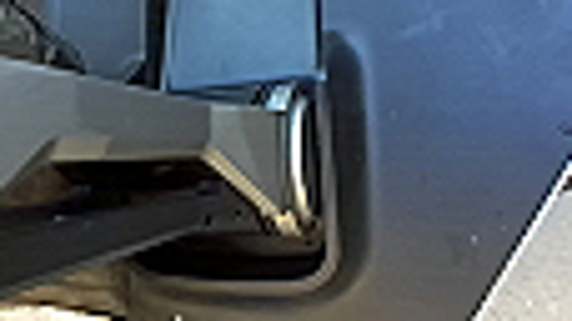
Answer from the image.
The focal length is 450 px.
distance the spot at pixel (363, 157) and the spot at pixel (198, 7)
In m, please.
0.248

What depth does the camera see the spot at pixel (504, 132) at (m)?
0.367

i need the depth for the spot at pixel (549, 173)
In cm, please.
35.8

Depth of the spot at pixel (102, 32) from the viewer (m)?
0.499

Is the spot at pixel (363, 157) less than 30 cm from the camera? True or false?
False

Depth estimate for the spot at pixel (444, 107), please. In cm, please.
37.7

